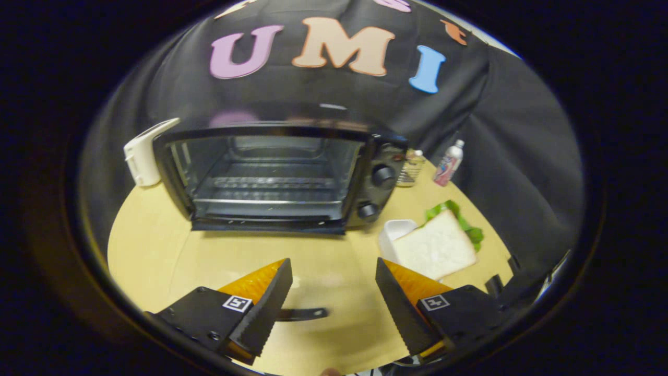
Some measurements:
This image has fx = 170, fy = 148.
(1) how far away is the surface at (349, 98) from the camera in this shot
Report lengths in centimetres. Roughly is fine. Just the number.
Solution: 58
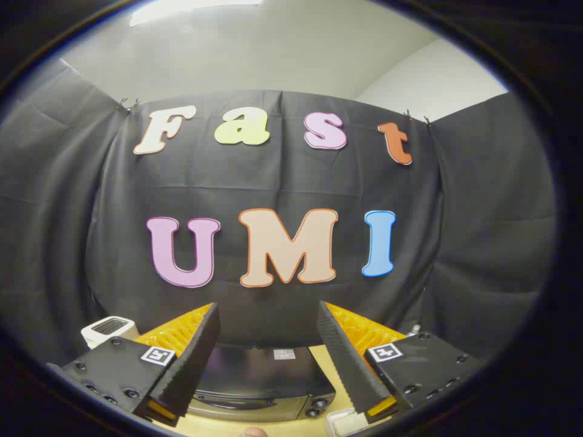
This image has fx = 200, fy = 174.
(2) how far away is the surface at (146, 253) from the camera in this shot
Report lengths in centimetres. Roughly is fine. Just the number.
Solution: 60
